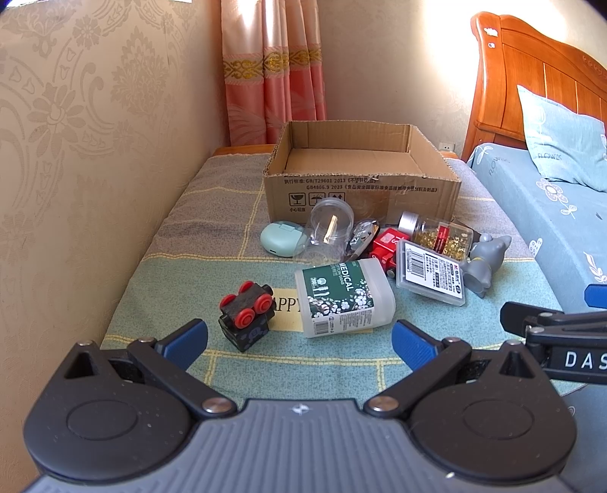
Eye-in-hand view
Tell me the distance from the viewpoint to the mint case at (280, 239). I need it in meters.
0.330 meters.
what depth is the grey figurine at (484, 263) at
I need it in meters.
0.265 meters.
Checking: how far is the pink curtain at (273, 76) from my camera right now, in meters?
0.556 meters.
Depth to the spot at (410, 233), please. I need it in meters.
0.316 meters.
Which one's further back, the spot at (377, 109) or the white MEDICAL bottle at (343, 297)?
The spot at (377, 109).
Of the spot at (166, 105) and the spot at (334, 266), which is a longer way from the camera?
The spot at (166, 105).
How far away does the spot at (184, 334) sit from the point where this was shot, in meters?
0.114 meters.
